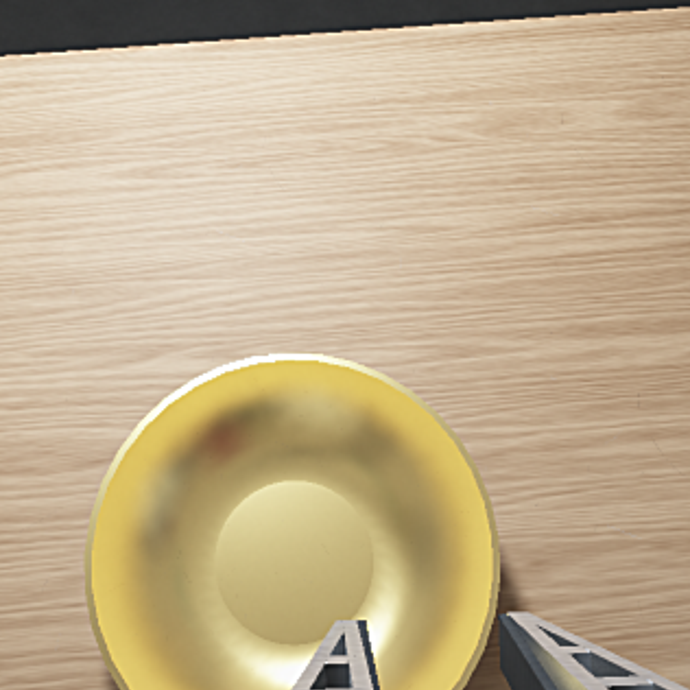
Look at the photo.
how far away is the bowl seen at (289, 549) from the camera in this shot
A rough figure will do.
15in

Is point (92, 243) further away from the camera than point (38, 7)? Return a boolean.
False

What's the distance to point (232, 597) from the camera position? A rough figure will do.
15in

